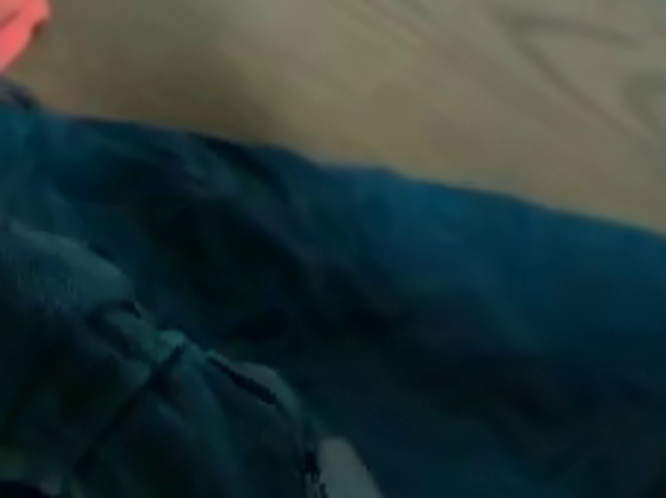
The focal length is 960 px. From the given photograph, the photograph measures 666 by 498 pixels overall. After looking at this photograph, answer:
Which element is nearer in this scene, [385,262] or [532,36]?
[385,262]

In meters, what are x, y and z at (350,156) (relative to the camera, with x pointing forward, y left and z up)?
(0.503, -0.009, 0.049)

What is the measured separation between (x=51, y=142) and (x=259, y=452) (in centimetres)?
35.4

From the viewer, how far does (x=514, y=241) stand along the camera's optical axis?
0.525 metres

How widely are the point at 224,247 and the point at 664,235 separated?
0.280 meters

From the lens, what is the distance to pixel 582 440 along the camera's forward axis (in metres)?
0.496

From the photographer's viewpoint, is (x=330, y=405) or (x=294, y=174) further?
(x=294, y=174)

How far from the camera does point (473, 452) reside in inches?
18.49

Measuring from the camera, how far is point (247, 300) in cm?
44.2

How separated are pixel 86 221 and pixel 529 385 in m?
0.234

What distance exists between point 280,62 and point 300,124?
0.121 feet

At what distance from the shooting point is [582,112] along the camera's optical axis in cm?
58.3

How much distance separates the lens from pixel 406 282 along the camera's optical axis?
481mm

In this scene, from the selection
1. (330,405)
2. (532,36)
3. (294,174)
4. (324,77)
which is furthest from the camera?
(532,36)

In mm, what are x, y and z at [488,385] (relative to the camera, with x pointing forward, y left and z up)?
(484, -76, -66)

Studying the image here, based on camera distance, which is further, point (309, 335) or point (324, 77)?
point (324, 77)

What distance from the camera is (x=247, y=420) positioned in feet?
0.316

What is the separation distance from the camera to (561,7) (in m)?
0.607

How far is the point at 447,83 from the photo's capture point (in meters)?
0.546

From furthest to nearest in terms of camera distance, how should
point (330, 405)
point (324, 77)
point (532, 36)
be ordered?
point (532, 36) → point (324, 77) → point (330, 405)

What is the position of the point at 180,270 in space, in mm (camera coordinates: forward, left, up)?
(431, 69, -9)

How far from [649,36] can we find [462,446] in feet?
1.054

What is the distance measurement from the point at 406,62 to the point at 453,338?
0.529 feet
